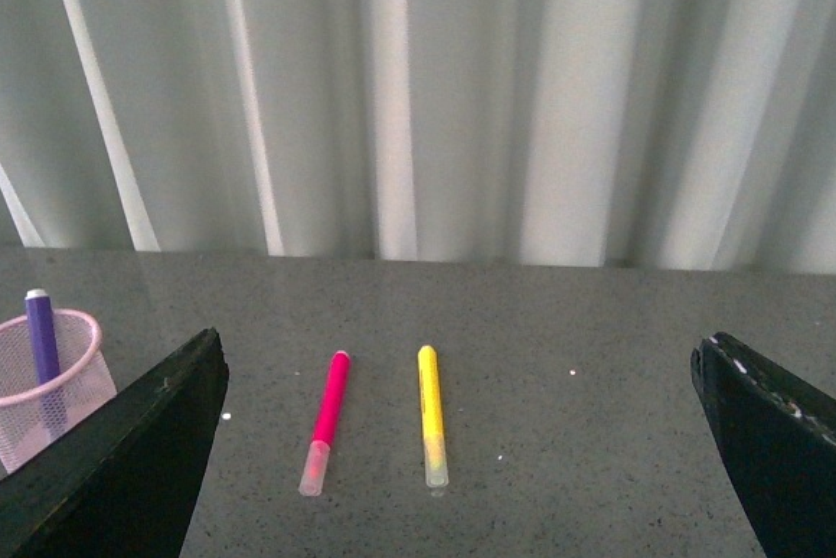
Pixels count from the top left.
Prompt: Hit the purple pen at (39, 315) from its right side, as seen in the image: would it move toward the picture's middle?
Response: no

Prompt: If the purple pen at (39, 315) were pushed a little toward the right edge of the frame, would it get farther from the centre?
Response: no

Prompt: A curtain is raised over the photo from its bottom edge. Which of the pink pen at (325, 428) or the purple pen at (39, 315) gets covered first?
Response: the pink pen

